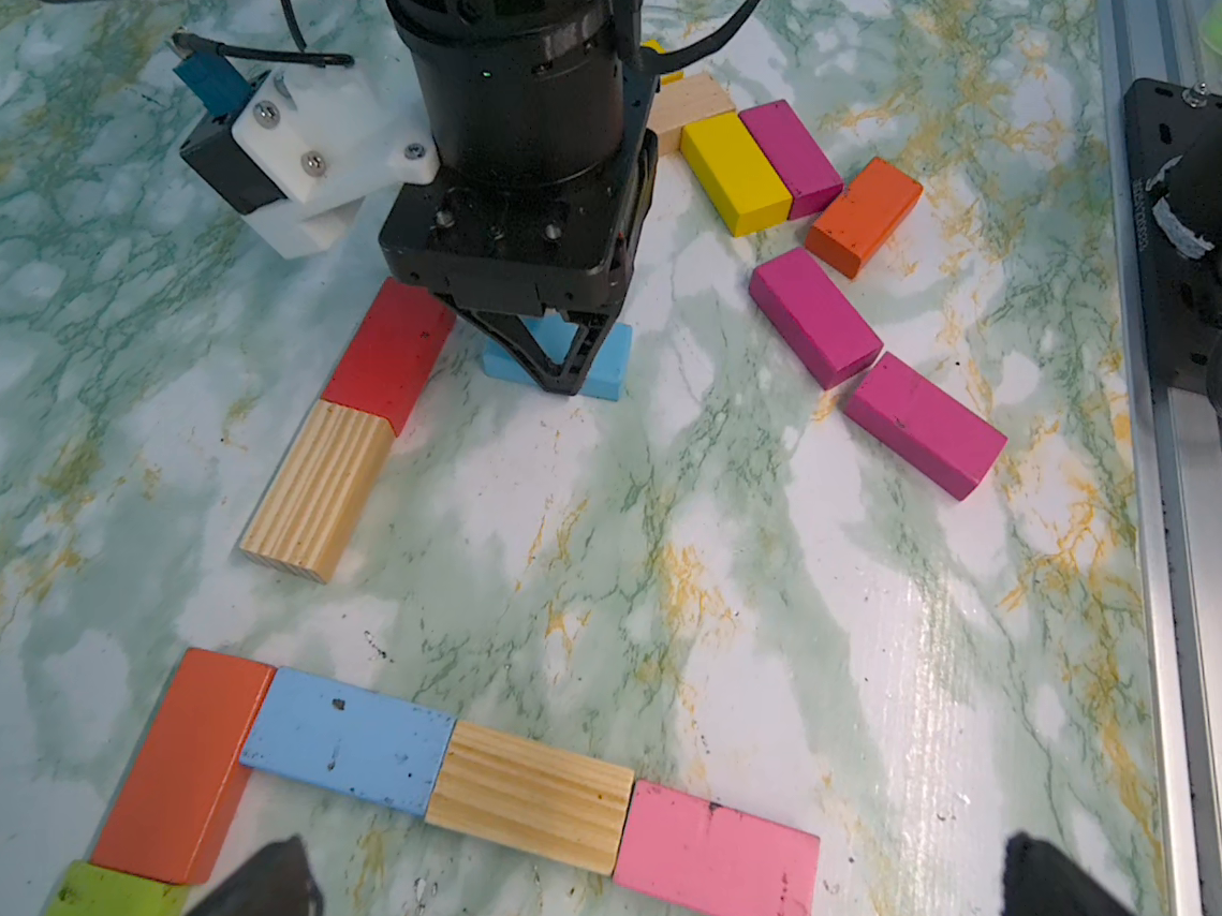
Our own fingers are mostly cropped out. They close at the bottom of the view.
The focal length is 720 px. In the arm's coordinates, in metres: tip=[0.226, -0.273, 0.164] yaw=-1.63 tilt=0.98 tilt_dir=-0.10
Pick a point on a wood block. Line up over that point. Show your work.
Wood block: pixel (526, 795)
Where the gripper would land: (610, 893)
Offset right in the image ≈ -0.027 m
Offset up in the image ≈ 0.025 m
Image right, in the arm's axes = (cos(yaw), sin(yaw)) = (cos(-1.63), sin(-1.63)) = (-0.059, -0.998)
Image up, in the arm's axes = (-sin(yaw), cos(yaw)) = (0.998, -0.059)
Move = offset right · image right + offset up · image up = -0.027 · (-0.059, -0.998) + 0.025 · (0.998, -0.059) = (0.027, 0.025) m
Goal = tip + move = (0.226, -0.273) + (0.027, 0.025) = (0.253, -0.248) m
Length of the move = √(0.027² + 0.025²) = 0.037 m
Lined up to begin with (within 0.02 m)? 0.037 ≥ 0.02, so no
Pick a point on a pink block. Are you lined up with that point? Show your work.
Pink block: pixel (719, 862)
Where the gripper would land: (610, 893)
Offset right in the image ≈ 0.033 m
Offset up in the image ≈ 0.008 m
Image right, in the arm's axes = (cos(yaw), sin(yaw)) = (cos(-1.63), sin(-1.63)) = (-0.059, -0.998)
Image up, in the arm's axes = (-sin(yaw), cos(yaw)) = (0.998, -0.059)
Move = offset right · image right + offset up · image up = 0.033 · (-0.059, -0.998) + 0.008 · (0.998, -0.059) = (0.006, -0.033) m
Goal = tip + move = (0.226, -0.273) + (0.006, -0.033) = (0.232, -0.306) m
Length of the move = √(0.006² + (-0.033)²) = 0.034 m
Lined up (within 0.02 m)? 0.034 ≥ 0.02, so no
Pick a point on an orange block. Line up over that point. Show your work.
Orange block: pixel (168, 822)
Where the gripper would land: (610, 893)
Offset right in the image ≈ -0.130 m
Offset up in the image ≈ 0.017 m
Image right, in the arm's axes = (cos(yaw), sin(yaw)) = (cos(-1.63), sin(-1.63)) = (-0.059, -0.998)
Image up, in the arm's axes = (-sin(yaw), cos(yaw)) = (0.998, -0.059)
Move = offset right · image right + offset up · image up = -0.130 · (-0.059, -0.998) + 0.017 · (0.998, -0.059) = (0.025, 0.129) m
Goal = tip + move = (0.226, -0.273) + (0.025, 0.129) = (0.251, -0.144) m
Length of the move = √(0.025² + 0.129²) = 0.131 m
Lined up to begin with (within 0.02 m)? 0.131 ≥ 0.02, so no
